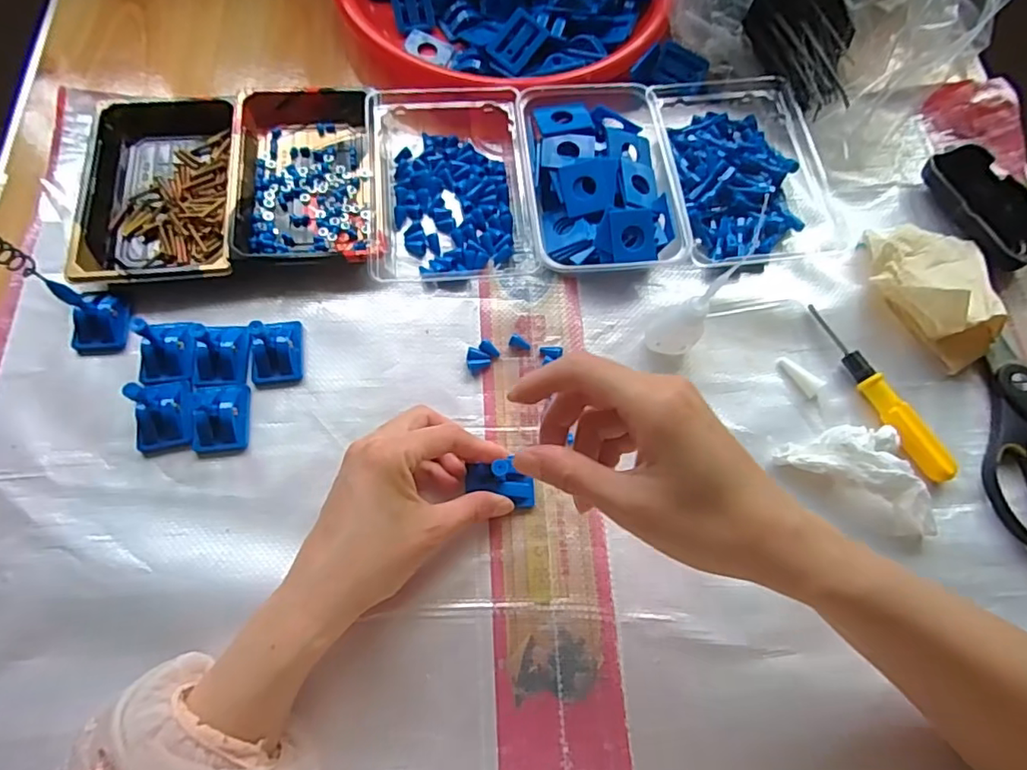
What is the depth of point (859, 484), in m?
0.35
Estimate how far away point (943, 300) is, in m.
0.40
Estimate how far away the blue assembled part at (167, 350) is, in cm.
38.3
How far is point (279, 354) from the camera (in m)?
0.37
